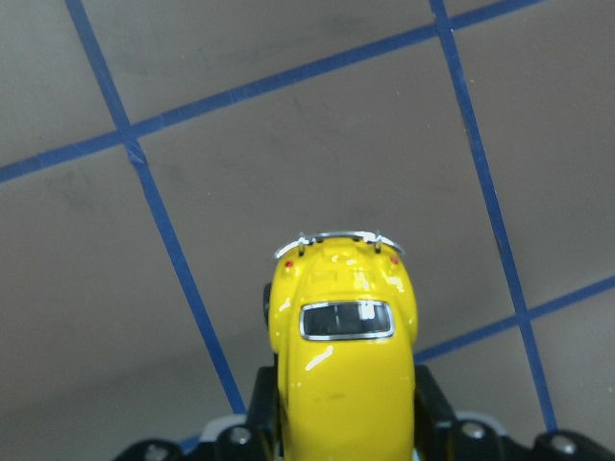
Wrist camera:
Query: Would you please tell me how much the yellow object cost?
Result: I can't tell its price from the photo.
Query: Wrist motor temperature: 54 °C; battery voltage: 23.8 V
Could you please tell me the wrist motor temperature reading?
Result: The wrist motor temperature reading is 54 °C.
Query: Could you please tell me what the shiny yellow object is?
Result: A toy car.
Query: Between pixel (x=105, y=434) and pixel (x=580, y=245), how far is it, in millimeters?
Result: 401
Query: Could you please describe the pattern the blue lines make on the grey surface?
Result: A grid of crossing lines.
